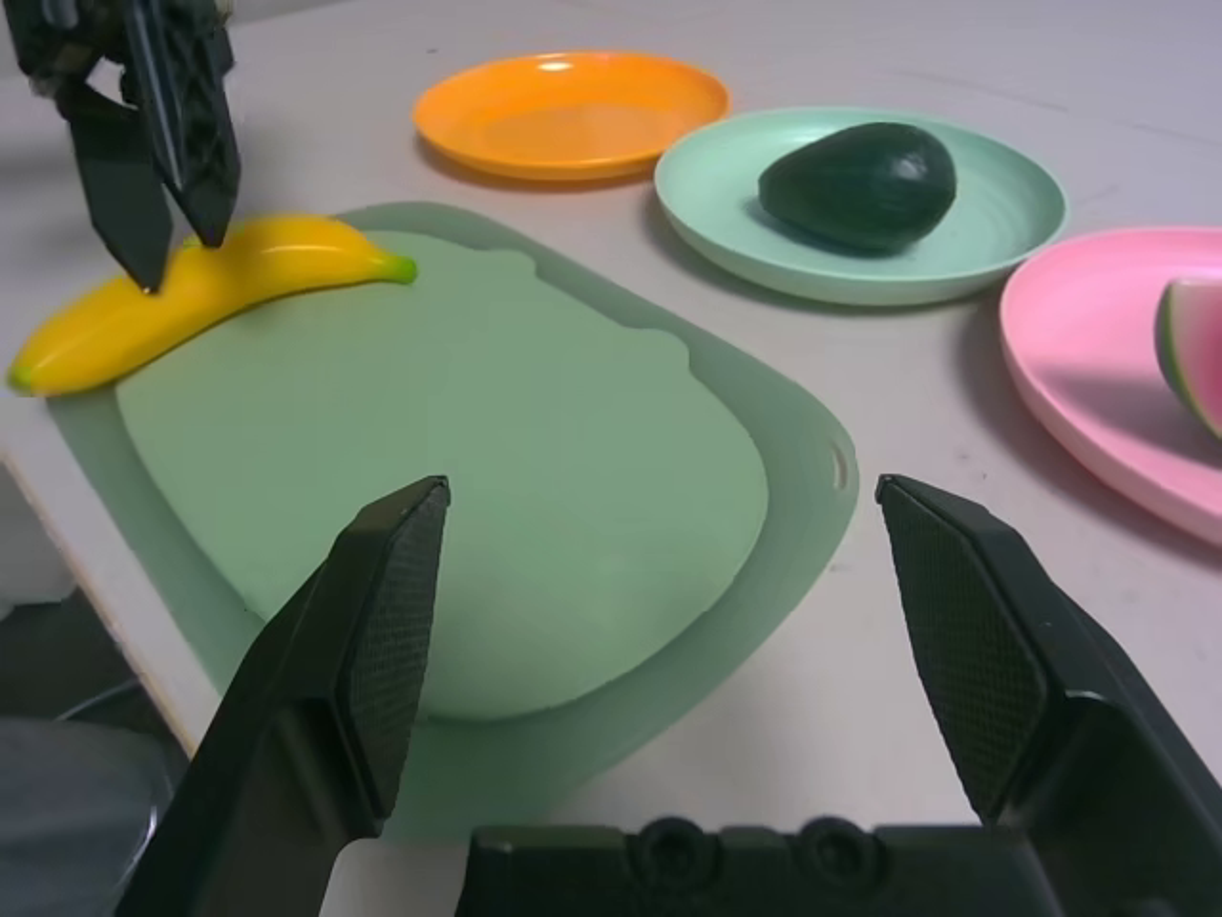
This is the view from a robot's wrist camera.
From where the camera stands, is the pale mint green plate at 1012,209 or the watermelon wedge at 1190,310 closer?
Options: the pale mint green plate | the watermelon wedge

the watermelon wedge

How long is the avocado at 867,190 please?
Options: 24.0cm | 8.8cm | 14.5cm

8.8cm

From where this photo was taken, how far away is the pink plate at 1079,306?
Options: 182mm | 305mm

305mm

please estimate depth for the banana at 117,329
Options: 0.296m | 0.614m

0.296m

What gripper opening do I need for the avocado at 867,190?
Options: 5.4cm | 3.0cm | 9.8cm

5.4cm

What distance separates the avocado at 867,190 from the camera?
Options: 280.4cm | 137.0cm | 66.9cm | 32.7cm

32.7cm

